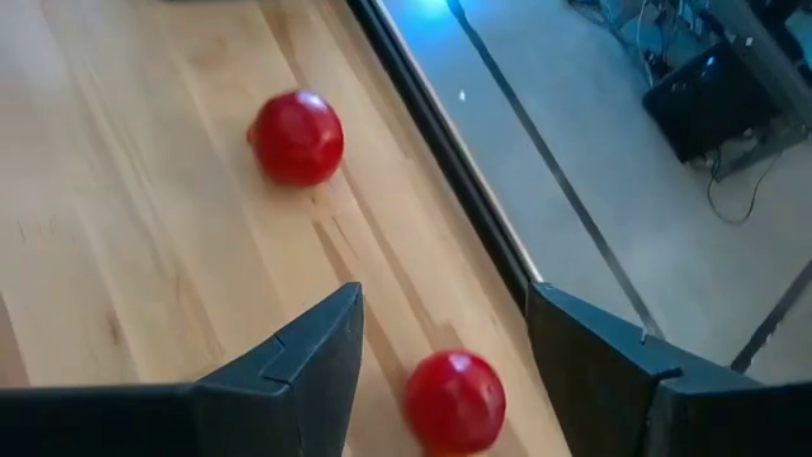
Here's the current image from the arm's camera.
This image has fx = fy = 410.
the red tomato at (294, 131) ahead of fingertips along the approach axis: 19.0 cm
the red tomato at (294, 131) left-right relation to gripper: Left
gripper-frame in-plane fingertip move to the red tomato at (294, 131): Left: 9.1 cm / up: 2.0 cm
